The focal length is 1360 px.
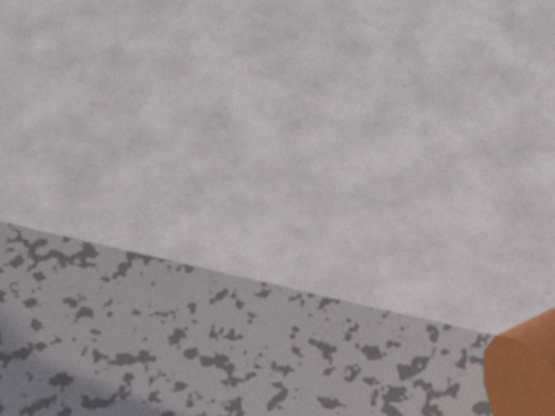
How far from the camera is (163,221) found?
174.1 centimetres

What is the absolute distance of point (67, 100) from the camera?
6.113ft

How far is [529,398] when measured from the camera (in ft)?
1.305

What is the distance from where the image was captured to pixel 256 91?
1876mm

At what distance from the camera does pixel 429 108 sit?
1.859 m
